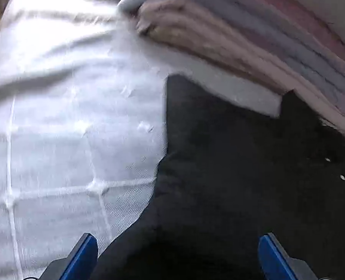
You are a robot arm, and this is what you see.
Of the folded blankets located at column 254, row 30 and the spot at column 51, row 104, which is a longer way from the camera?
The folded blankets located at column 254, row 30
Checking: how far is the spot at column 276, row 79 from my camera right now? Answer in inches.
20.1in
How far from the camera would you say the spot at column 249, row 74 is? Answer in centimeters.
50.9cm
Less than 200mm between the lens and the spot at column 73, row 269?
Yes
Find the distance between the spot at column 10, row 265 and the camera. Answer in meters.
0.099m
